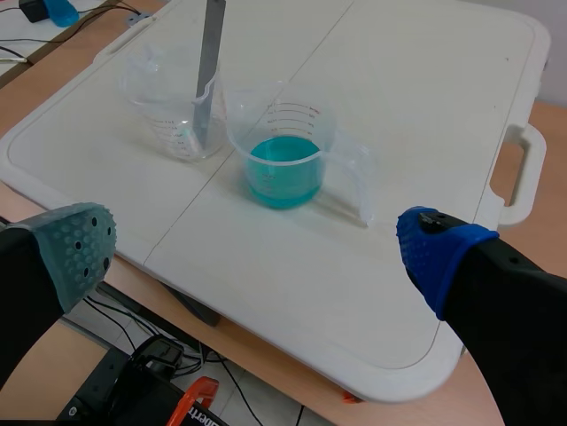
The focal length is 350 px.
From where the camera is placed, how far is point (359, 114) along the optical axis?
41.2cm

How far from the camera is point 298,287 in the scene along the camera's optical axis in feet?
1.009

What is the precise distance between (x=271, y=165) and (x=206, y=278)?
122mm

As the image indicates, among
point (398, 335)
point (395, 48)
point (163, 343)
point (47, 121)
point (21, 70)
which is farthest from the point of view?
point (21, 70)

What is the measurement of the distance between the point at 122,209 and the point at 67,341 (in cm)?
27.8

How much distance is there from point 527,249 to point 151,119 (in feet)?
1.835

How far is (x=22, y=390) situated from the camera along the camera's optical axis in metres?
0.467

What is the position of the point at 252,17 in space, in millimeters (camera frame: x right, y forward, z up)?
(-56, 526, 295)

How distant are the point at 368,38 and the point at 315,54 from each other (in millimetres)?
81

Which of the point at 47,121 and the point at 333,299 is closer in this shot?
the point at 333,299

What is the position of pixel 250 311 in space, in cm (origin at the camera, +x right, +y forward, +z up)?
(-3.3, 29.9, -8.7)

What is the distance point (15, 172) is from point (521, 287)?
1.587ft

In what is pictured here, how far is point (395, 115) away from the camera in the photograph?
0.407m

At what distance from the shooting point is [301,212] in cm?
34.6

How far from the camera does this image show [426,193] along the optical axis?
351mm

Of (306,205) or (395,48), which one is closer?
(306,205)

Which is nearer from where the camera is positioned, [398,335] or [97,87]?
[398,335]

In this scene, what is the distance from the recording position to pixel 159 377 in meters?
0.470

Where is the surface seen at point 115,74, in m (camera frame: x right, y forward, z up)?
(-0.237, 0.470, 0.186)

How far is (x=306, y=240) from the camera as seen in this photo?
0.331m

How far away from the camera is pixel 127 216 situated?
354mm

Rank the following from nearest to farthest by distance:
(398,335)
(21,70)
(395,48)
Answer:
(398,335)
(395,48)
(21,70)

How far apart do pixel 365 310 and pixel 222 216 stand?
0.532 feet
